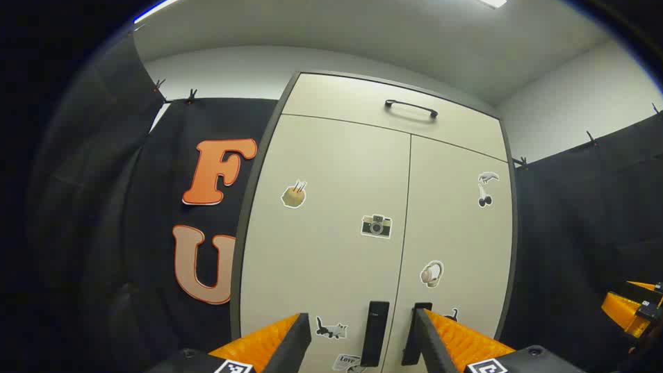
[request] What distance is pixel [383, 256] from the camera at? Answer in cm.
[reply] 32.8 centimeters
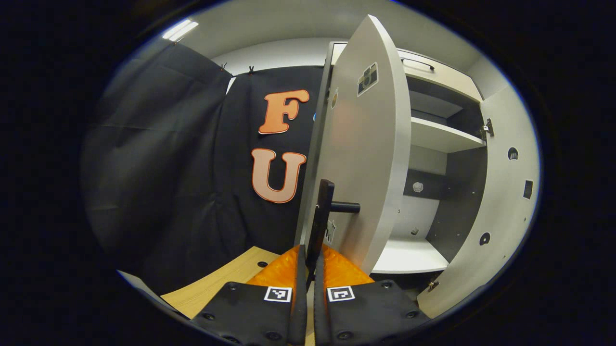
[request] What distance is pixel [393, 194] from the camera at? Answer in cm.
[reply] 8.4 centimeters
